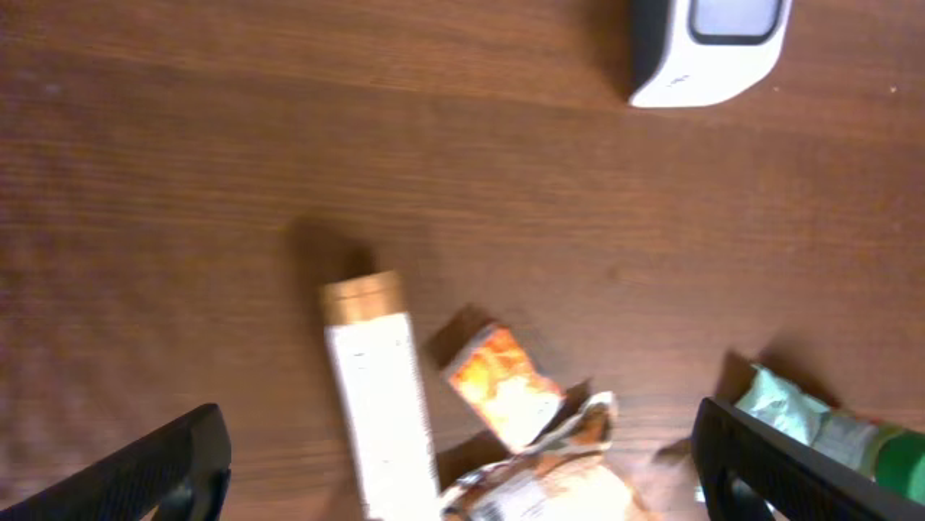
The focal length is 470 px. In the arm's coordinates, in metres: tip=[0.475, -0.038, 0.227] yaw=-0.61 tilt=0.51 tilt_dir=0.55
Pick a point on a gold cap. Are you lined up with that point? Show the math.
Gold cap: pixel (362, 298)
Spot straight below the gripper: (391, 320)
Offset right in the picture ≈ -0.018 m
Offset up in the picture ≈ 0.013 m
Picture right, in the arm's axes = (cos(yaw), sin(yaw)) = (cos(-0.61), sin(-0.61)) = (0.820, -0.573)
Picture up, in the arm's axes = (-sin(yaw), cos(yaw)) = (0.573, 0.820)
Move = offset right × picture right + offset up × picture up = -0.018 × (0.820, -0.573) + 0.013 × (0.573, 0.820) = (-0.007, 0.021) m
New position = tip + move = (0.475, -0.038) + (-0.007, 0.021) = (0.468, -0.017) m
Length of the move = √((-0.007)² + 0.021²) = 0.022 m
Lined up (within 0.02 m)? 0.022 ≥ 0.02, so no
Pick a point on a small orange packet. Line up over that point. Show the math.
Small orange packet: pixel (512, 395)
Spot straight below the gripper: (391, 320)
Offset right in the picture ≈ 0.082 m
Offset up in the picture ≈ -0.053 m
Picture right, in the arm's axes = (cos(yaw), sin(yaw)) = (cos(-0.61), sin(-0.61)) = (0.820, -0.573)
Picture up, in the arm's axes = (-sin(yaw), cos(yaw)) = (0.573, 0.820)
Move = offset right × picture right + offset up × picture up = 0.082 × (0.820, -0.573) + (-0.053) × (0.573, 0.820) = (0.037, -0.090) m
New position = tip + move = (0.475, -0.038) + (0.037, -0.090) = (0.512, -0.128) m
Length of the move = √(0.037² + (-0.090)²) = 0.097 m
Lined up already (within 0.02 m)? 0.097 ≥ 0.02, so no
